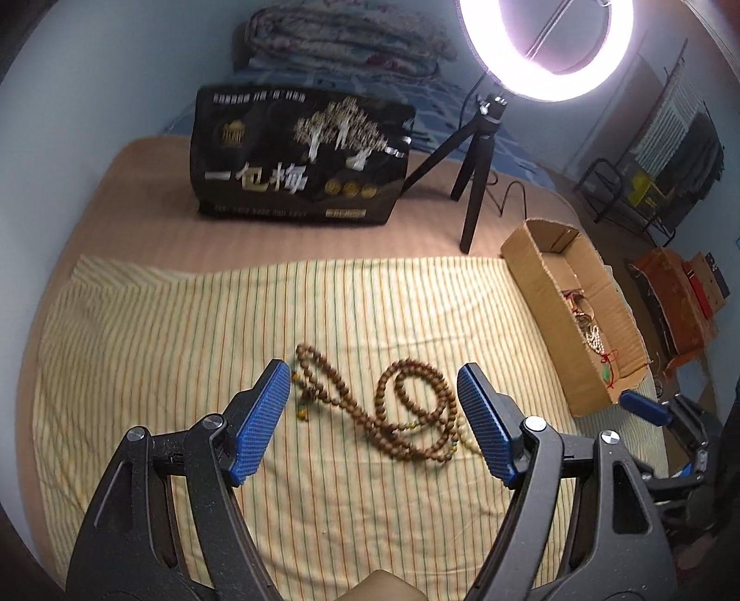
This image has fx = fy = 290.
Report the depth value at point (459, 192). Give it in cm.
41.2
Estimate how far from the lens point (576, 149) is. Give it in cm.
151.0
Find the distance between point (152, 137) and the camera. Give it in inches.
13.2
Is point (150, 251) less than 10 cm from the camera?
no
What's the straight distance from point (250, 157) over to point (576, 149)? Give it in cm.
227.5
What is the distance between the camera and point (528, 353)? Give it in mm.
286
